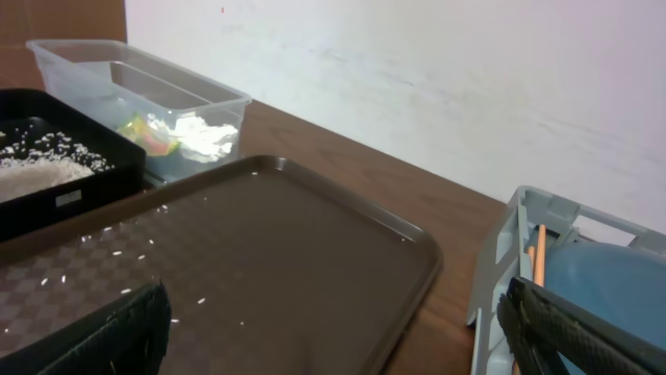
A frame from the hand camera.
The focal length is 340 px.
Q: Quick one: depth of the spot at pixel (72, 107)?
(A) 448 millimetres (B) 688 millimetres
A: A
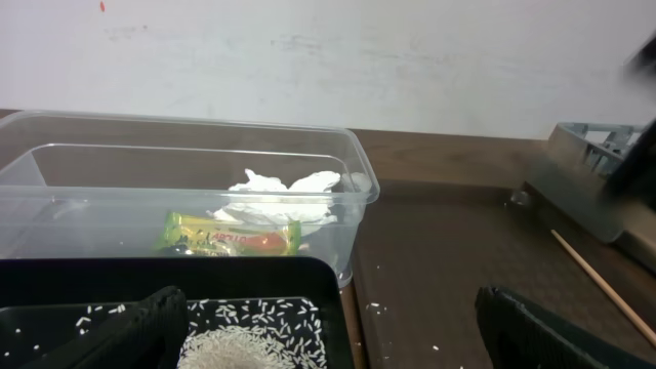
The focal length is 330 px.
Q: Quick one: depth of the spot at pixel (45, 98)?
(A) 524 millimetres (B) 155 millimetres (C) 84 millimetres (D) 285 millimetres
A: A
